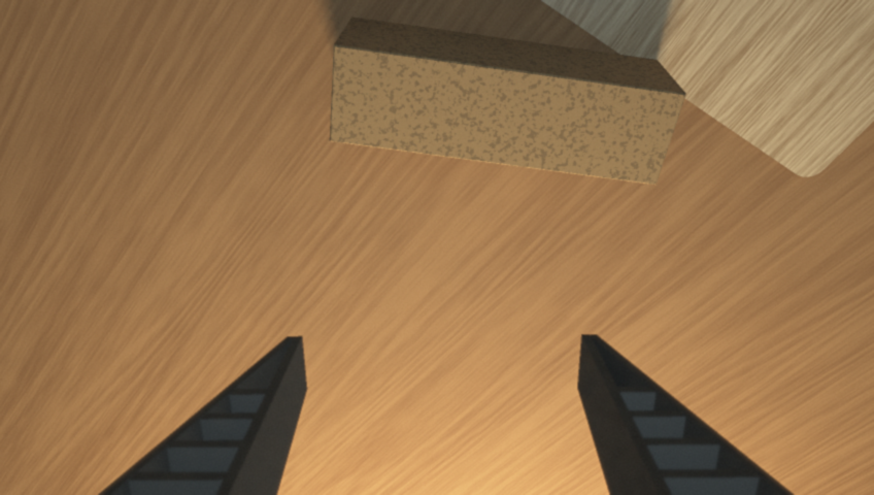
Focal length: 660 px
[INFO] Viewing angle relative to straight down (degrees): 32°
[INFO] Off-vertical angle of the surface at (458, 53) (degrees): 0°
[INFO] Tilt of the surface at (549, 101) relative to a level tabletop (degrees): 0°
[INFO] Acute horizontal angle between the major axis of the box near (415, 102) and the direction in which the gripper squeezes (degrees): 8°
